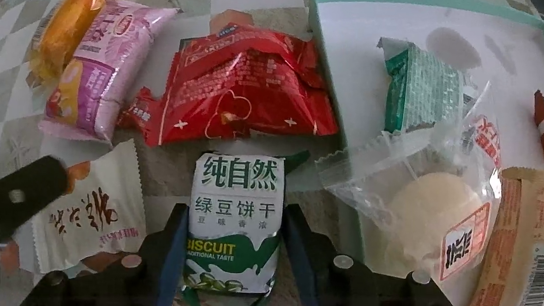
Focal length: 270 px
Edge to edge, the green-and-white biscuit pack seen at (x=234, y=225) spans 0.038 meters.
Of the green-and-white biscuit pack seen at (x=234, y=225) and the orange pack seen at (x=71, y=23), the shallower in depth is the green-and-white biscuit pack.
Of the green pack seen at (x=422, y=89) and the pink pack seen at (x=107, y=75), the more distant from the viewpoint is the pink pack.
